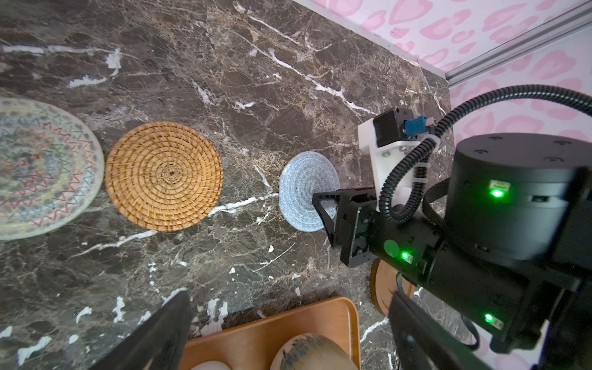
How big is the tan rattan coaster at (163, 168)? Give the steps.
Physical size ≈ 10.6 cm
Opposite edges: (150, 228), (177, 123)
Size in pixels = √((177 - 150)² + (228 - 123)²) = 108 px
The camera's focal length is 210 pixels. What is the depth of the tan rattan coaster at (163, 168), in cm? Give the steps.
Distance from the camera = focal length · physical size / size in pixels = 210 · 10.6 / 108 = 20.6 cm
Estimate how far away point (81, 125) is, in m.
0.184
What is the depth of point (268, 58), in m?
0.290
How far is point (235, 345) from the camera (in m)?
0.232
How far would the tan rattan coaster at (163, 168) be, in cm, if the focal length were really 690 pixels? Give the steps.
Distance from the camera = focal length · physical size / size in pixels = 690 · 10.6 / 108 = 67.7 cm
